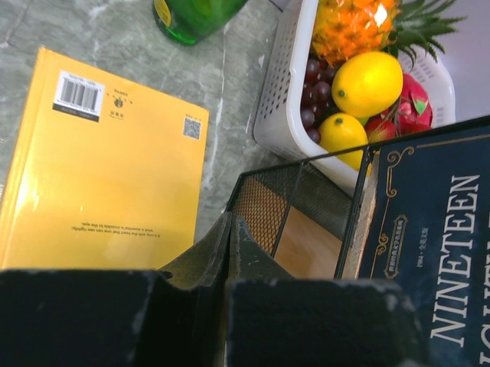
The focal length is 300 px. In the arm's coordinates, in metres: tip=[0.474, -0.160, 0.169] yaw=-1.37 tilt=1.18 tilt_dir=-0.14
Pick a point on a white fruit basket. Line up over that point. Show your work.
White fruit basket: pixel (279, 133)
Where the gripper would land: (136, 226)
Offset right in the picture ≈ 0.113 m
Offset up in the picture ≈ 0.093 m
Picture right, in the arm's axes = (cos(yaw), sin(yaw)) = (cos(-1.37), sin(-1.37)) = (0.199, -0.980)
Picture up, in the arm's axes = (-sin(yaw), cos(yaw)) = (0.980, 0.199)
Move = offset right · picture right + offset up · picture up = 0.113 · (0.199, -0.980) + 0.093 · (0.980, 0.199) = (0.114, -0.092) m
Goal = tip + move = (0.474, -0.160) + (0.114, -0.092) = (0.588, -0.252) m
Distance to move = √(0.114² + (-0.092)²) = 0.146 m
Lined up already (within 0.02 m)? 0.146 ≥ 0.02, so no
